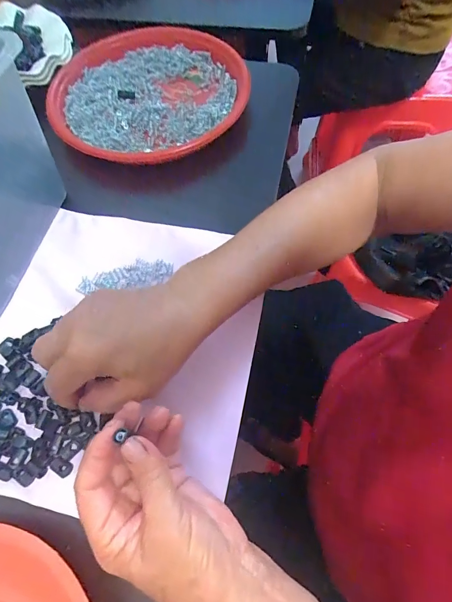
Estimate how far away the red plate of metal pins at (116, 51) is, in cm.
43.8
